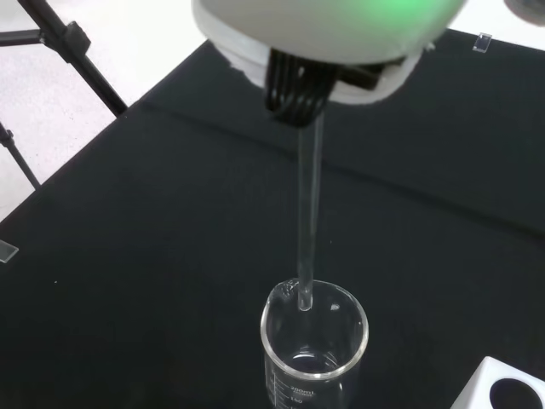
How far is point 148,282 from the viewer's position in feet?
1.523

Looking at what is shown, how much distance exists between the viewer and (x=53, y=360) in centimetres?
41.6

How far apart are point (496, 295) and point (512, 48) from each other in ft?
1.356

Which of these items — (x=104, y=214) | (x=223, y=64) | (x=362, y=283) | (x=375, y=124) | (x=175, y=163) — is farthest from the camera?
(x=223, y=64)

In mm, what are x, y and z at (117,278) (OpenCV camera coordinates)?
(-141, 65, 468)

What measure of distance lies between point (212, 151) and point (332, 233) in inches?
6.78

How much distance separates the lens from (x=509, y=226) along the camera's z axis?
503 mm

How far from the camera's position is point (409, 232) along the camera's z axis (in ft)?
1.640

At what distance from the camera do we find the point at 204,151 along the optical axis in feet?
1.903

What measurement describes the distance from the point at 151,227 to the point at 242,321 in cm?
13.9

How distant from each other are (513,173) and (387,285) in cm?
20.5

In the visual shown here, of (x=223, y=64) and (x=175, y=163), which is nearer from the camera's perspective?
(x=175, y=163)

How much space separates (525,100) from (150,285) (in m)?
0.490

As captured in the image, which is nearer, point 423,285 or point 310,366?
point 310,366

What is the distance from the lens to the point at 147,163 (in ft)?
1.864

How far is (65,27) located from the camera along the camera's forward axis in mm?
591

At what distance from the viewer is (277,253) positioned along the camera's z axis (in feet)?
1.589

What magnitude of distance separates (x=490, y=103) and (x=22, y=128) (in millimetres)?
1393

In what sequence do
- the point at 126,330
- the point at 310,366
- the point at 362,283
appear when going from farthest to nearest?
the point at 362,283
the point at 126,330
the point at 310,366

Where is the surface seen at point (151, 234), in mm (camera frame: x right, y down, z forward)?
(-119, 28, 501)

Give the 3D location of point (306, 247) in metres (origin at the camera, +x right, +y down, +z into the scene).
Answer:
(0.029, 0.039, 0.480)

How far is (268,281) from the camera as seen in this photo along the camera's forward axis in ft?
1.521

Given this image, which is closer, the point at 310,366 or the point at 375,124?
the point at 310,366
